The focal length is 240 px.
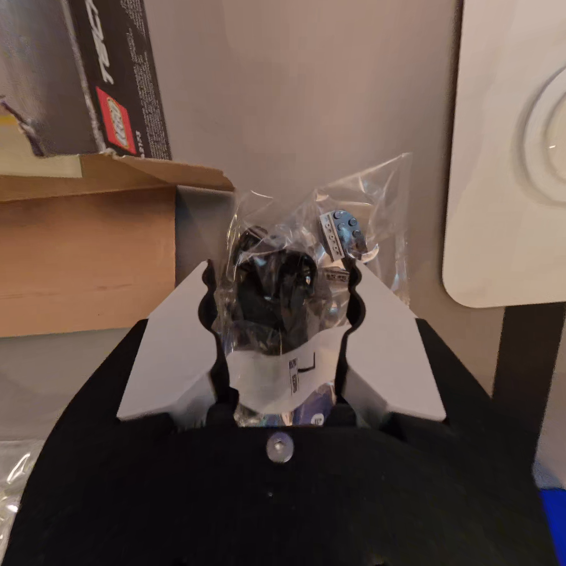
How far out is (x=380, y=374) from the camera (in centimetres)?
6.9

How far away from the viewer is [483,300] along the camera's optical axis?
0.18 m

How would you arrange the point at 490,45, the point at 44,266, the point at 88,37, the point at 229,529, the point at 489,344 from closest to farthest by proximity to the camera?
the point at 229,529, the point at 88,37, the point at 490,45, the point at 44,266, the point at 489,344

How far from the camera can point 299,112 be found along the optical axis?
0.15 metres

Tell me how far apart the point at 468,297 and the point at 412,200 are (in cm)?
8.4

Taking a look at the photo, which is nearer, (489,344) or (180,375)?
(180,375)

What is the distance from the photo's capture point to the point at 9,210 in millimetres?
164

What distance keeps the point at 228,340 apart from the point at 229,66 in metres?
0.18

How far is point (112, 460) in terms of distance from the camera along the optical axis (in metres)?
0.05

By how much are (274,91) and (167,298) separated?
0.14 metres

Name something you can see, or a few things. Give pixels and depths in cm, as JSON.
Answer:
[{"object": "opened cardboard box", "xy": [85, 251], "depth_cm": 16.8}, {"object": "white moulded tray", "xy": [505, 153], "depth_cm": 15.4}]

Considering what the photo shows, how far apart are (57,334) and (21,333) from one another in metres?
0.03

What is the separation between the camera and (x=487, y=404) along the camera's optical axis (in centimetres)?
6.1

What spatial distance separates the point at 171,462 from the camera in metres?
0.05

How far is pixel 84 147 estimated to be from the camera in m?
0.09

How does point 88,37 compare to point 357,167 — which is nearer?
point 88,37

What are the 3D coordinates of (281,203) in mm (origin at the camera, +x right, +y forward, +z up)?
(-1, 166, 55)

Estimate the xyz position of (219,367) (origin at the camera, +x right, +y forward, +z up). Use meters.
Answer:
(-0.019, 0.071, -0.025)
